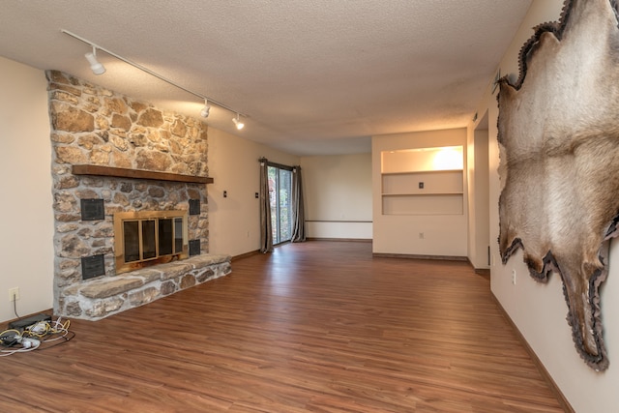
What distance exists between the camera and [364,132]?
614 centimetres

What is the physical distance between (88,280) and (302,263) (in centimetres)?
338

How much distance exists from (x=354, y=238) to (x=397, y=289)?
5.08 metres

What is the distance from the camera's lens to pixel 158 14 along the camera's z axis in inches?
89.5

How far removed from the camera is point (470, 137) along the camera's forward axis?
5.22 meters

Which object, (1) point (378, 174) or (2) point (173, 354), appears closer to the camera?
(2) point (173, 354)

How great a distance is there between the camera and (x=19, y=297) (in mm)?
3111

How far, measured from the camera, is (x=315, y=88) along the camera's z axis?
12.4 feet

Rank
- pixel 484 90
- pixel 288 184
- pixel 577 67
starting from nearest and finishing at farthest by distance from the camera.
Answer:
pixel 577 67 → pixel 484 90 → pixel 288 184

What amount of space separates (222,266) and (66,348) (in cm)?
253

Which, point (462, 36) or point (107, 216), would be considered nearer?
point (462, 36)

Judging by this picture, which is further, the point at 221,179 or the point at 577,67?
the point at 221,179

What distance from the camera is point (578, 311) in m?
1.47

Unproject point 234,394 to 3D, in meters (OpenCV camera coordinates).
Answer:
(-0.45, 1.13, 1.94)

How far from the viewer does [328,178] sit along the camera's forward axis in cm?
939

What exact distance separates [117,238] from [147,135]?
1426mm

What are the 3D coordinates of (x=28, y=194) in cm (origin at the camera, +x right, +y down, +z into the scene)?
(-275, -11, 316)

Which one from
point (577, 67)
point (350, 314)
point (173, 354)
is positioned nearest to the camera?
point (577, 67)

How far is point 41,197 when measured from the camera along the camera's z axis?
128 inches

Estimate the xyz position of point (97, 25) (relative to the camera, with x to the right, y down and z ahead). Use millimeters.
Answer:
(-1581, -1346, 2402)

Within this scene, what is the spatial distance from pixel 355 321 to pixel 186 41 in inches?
113

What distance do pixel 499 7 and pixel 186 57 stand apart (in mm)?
2557

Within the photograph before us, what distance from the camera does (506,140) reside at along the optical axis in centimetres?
250
